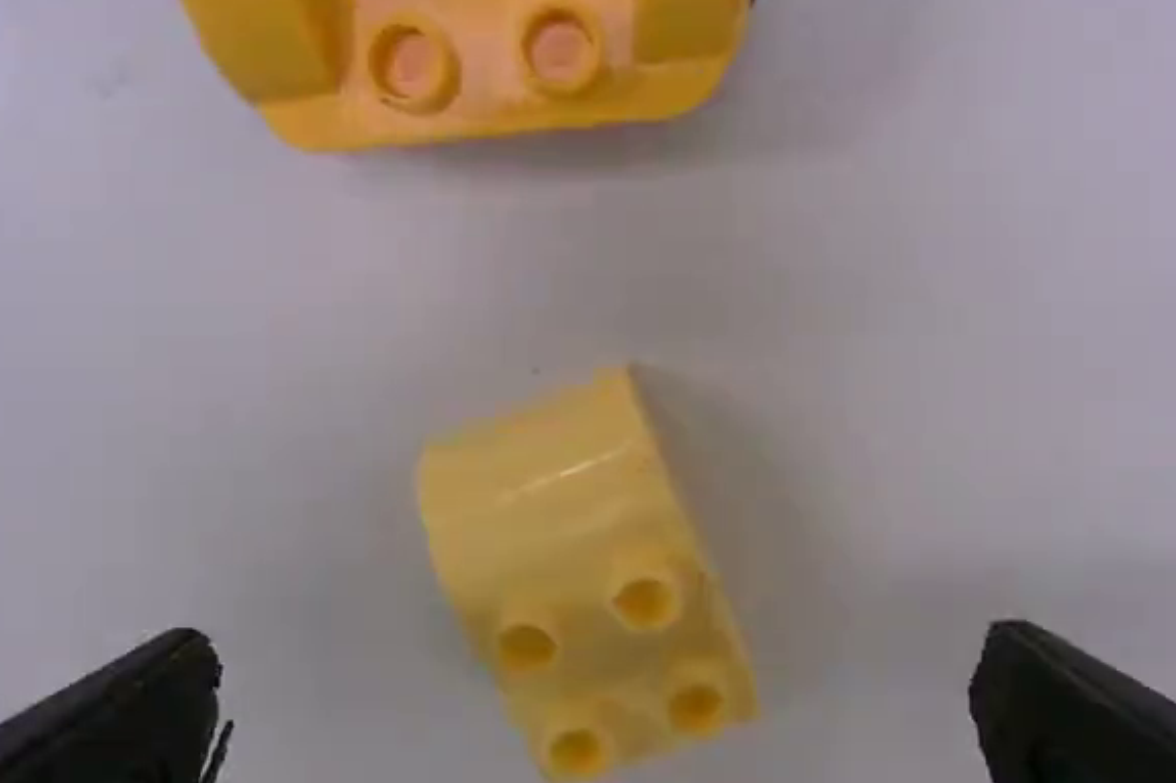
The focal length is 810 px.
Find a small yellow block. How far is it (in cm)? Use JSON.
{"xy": [594, 585], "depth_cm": 9.7}
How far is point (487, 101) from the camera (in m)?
0.085
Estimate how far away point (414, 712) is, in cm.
12.8
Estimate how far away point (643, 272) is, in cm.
11.0
